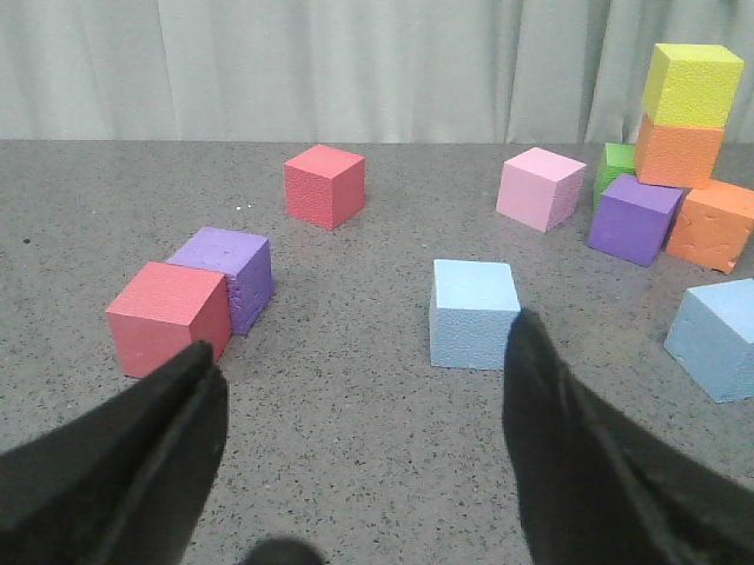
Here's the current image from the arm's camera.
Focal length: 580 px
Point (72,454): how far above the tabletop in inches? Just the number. 10
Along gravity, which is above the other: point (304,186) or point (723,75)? point (723,75)
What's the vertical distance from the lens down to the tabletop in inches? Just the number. 12
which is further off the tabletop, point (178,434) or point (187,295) point (178,434)
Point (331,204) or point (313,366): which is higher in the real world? point (331,204)
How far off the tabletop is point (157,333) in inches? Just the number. 2
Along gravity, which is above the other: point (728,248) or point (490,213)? point (728,248)
